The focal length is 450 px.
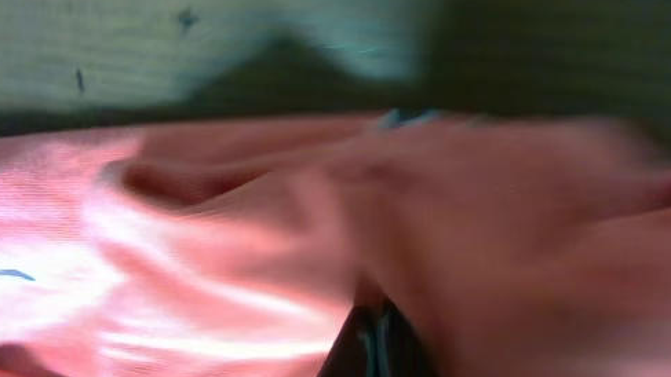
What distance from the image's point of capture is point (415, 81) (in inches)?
4.23

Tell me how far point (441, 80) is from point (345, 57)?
0.96 inches

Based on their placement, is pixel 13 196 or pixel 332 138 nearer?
pixel 332 138

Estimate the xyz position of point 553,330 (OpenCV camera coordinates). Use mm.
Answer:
(53, 35, 105)

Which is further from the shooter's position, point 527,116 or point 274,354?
point 274,354

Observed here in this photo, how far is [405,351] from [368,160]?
1.94 inches

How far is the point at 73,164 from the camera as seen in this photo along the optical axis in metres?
0.132

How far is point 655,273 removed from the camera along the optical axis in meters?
0.097

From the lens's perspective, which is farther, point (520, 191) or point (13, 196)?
point (13, 196)

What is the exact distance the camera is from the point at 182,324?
125 mm

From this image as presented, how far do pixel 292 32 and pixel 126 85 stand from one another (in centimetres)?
5.2

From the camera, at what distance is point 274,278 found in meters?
0.113

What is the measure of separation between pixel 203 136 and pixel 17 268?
0.246 feet

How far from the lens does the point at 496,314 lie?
4.20 inches

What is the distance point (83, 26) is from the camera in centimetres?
12.6

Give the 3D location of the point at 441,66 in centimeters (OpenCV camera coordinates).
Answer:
(2.6, -2.9, 10.4)

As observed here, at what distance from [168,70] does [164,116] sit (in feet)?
0.043

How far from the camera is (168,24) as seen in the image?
11.9 centimetres

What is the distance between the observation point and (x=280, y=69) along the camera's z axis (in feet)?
0.379

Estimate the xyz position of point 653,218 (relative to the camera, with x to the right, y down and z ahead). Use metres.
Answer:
(0.073, 0.007, 0.096)

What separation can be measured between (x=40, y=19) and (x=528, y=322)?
15.3 cm
